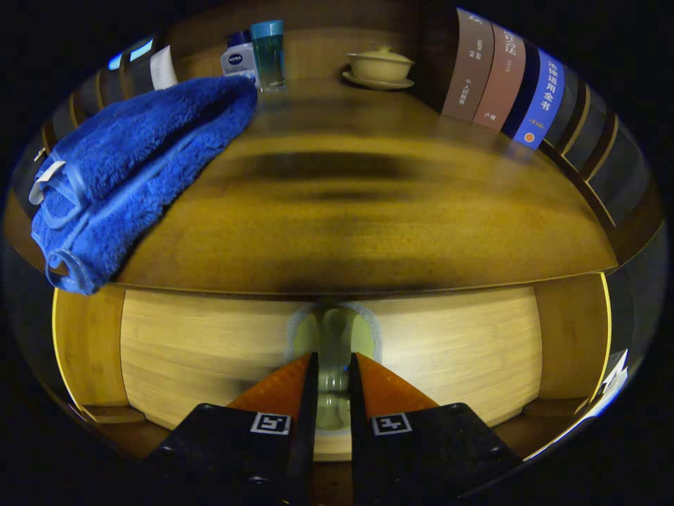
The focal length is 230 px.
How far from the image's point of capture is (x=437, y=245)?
3.47 inches

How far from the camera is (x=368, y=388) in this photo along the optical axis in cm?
9.2

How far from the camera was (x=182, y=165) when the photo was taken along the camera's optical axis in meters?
0.094

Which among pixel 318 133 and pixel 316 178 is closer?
pixel 316 178

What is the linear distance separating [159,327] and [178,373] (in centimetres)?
5.8

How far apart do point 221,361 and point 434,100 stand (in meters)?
0.350

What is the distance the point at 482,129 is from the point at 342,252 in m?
0.219

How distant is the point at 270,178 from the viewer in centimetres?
10.6

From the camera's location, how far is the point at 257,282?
78 millimetres

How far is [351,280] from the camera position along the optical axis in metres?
0.079

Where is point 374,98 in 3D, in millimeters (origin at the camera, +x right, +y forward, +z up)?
(38, 181, 182)

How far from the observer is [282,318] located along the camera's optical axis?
0.173m

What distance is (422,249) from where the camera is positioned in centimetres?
8.7

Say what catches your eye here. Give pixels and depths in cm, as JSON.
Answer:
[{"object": "handle", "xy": [334, 330], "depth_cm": 14.2}, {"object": "countertop", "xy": [374, 211], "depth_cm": 9.6}]

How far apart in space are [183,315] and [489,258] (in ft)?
0.791

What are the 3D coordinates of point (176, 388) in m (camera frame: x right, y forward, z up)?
(-0.155, 0.140, -0.145)

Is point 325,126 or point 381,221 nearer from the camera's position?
point 381,221

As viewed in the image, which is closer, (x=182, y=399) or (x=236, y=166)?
(x=236, y=166)
